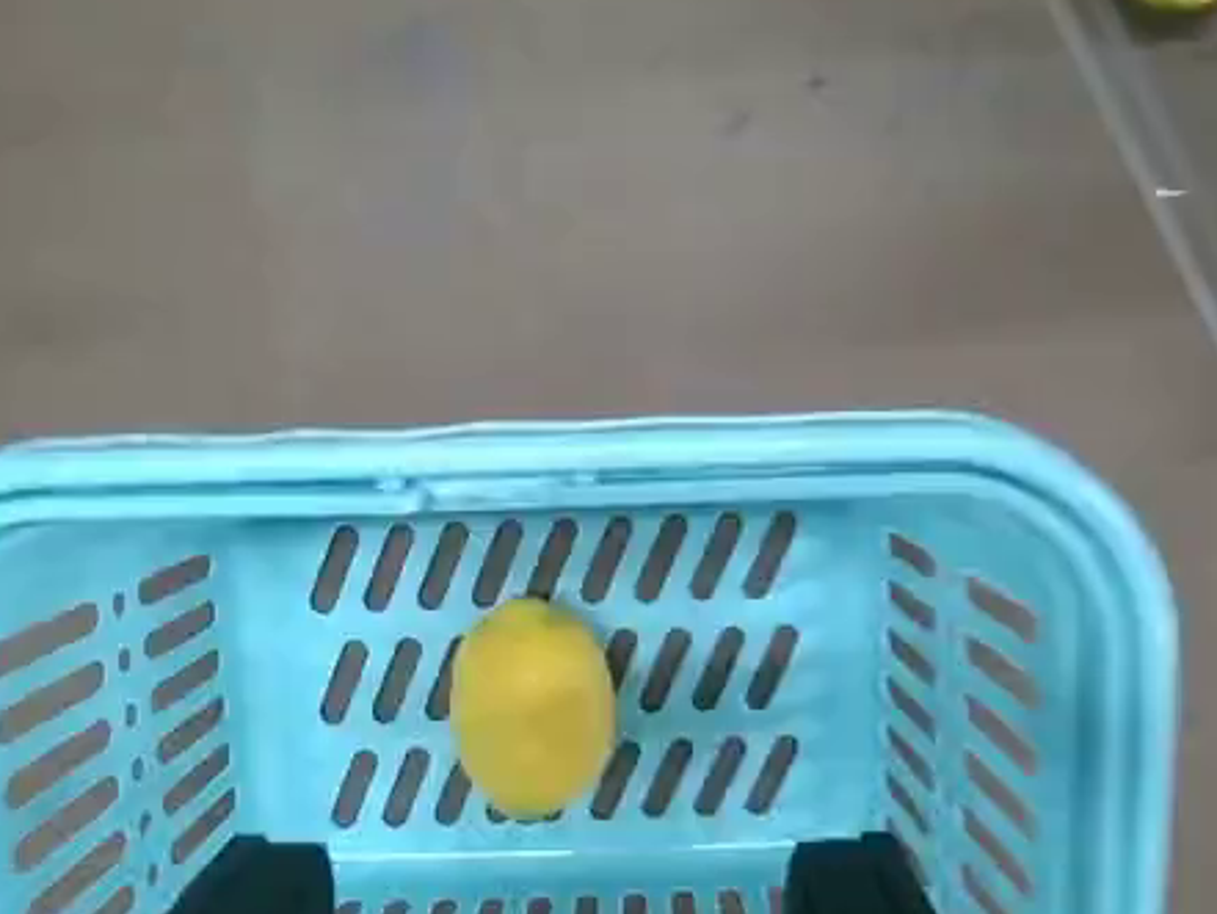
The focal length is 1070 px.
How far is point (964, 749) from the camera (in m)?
0.343
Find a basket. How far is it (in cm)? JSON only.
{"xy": [114, 655], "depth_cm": 34.2}
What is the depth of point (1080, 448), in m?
0.422
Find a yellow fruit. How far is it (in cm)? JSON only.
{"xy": [531, 697], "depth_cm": 38.1}
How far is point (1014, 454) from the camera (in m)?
0.244
